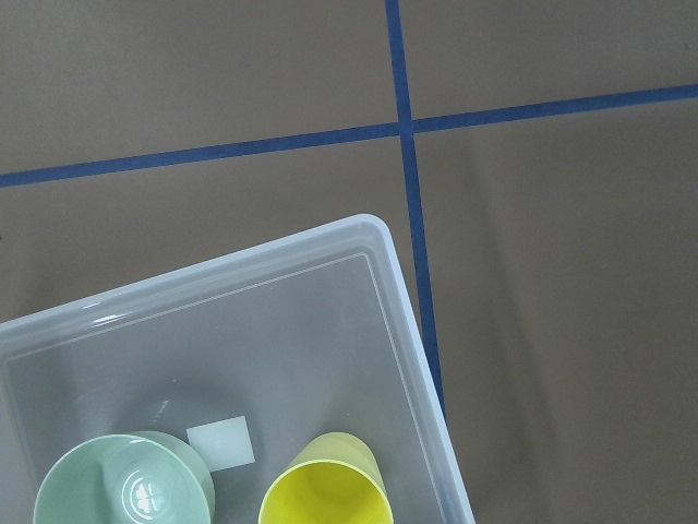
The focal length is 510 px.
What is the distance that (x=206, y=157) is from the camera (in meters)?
0.378

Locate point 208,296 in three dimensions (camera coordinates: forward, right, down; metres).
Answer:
(0.376, -0.104, 0.023)

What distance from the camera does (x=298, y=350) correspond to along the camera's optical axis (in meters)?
0.373

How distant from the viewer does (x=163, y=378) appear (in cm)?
37.8

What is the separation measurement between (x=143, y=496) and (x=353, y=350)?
0.191 metres

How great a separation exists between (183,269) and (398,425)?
0.196 m

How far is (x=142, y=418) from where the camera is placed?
379mm

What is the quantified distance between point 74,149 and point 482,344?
13.29 inches

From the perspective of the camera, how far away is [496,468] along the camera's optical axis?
1.202 ft

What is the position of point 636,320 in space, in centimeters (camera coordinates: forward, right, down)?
(36.3, 20.5, 4.0)

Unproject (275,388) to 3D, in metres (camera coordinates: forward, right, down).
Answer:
(0.374, -0.055, 0.091)

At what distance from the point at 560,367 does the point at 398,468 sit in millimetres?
138

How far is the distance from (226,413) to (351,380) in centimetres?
9.6

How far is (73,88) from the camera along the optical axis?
384 millimetres

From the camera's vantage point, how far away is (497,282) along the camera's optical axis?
1.206 feet

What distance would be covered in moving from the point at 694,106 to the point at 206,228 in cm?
36.4

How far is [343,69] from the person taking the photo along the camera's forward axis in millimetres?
374

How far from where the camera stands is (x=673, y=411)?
361mm
